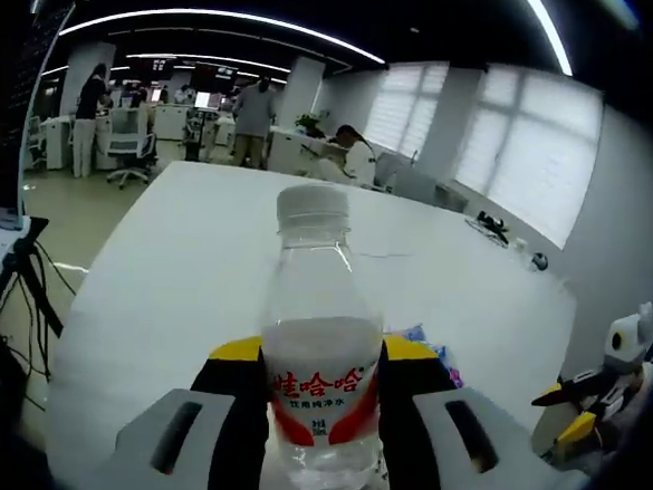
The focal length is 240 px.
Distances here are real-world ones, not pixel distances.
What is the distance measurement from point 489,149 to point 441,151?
0.820m

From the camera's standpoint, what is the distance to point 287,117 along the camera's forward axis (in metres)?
5.585

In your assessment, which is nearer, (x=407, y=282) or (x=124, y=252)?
(x=124, y=252)

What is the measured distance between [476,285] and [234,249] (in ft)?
2.283

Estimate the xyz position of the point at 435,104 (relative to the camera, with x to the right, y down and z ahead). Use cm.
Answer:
(173.4, -218.4, 293.4)

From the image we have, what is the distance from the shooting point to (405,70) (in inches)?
135.42

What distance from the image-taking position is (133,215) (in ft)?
1.356

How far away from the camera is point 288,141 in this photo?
3086 mm

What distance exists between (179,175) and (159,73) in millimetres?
3026

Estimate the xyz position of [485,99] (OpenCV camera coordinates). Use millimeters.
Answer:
(2098, -1869, 2128)

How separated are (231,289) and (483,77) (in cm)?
367.6

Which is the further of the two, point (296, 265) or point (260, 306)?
point (260, 306)

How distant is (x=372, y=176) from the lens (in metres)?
2.349

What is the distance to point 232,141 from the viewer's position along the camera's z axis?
2.669m

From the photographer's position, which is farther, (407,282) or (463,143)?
(463,143)

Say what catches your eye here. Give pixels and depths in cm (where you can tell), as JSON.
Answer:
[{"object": "table", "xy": [193, 259], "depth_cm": 38.1}, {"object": "clear water bottle", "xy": [318, 354]}]

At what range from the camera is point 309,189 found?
0.093m

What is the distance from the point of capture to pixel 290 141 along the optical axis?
122.07 inches
